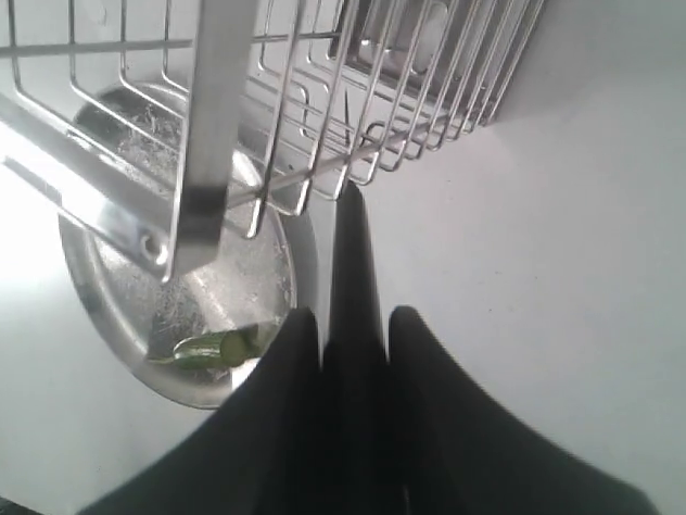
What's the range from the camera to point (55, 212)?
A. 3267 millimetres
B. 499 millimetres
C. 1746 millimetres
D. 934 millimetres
B
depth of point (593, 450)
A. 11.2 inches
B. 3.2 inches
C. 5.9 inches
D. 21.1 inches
A
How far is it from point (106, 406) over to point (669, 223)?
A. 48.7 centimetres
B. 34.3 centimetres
A
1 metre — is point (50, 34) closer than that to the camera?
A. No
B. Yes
B
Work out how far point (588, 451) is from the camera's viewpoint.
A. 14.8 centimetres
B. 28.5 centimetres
B
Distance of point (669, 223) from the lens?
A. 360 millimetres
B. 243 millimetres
B
